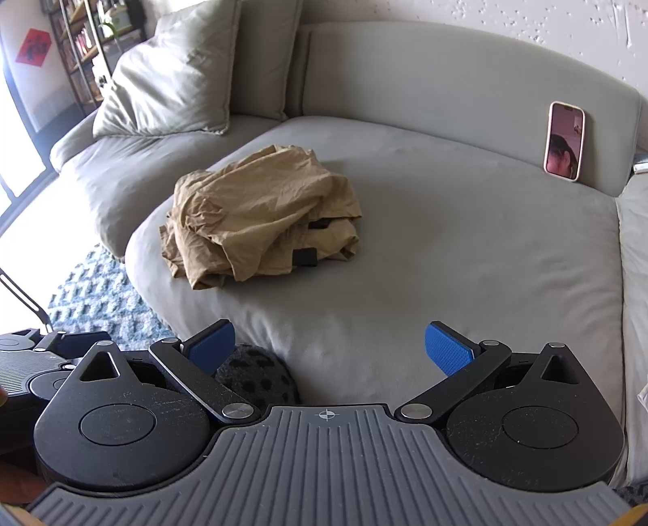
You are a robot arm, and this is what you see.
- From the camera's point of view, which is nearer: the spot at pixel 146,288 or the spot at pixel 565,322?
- the spot at pixel 565,322
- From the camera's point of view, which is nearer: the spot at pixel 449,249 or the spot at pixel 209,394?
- the spot at pixel 209,394
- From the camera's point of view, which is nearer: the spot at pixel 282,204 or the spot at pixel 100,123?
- the spot at pixel 282,204
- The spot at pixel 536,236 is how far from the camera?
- about 15.3 inches
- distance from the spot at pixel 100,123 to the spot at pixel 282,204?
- about 52.2 inches
